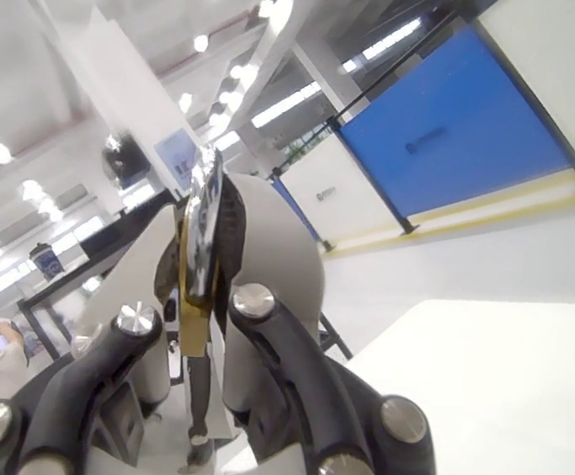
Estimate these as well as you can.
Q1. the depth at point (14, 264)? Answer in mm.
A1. 5256 mm.

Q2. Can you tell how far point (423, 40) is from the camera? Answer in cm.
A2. 232.5 cm.

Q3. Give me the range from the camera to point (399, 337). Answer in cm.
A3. 71.3 cm.

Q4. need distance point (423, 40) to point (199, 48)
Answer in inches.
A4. 127.0 in.

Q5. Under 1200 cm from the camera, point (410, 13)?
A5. Yes.

